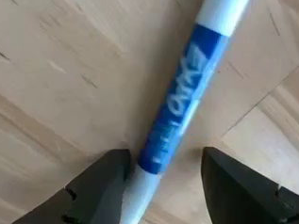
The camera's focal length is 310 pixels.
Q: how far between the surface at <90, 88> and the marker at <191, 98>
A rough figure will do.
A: 3 cm.
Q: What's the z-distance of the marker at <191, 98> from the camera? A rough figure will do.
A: 9 cm.
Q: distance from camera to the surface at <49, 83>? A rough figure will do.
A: 9 cm.
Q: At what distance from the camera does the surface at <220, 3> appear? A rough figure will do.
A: 8 cm.
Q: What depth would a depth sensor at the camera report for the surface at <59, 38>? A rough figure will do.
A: 8 cm.
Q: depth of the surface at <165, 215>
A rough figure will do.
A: 12 cm.
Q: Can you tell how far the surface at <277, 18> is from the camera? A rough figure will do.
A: 9 cm.
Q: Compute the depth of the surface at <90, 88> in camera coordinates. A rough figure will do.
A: 9 cm.
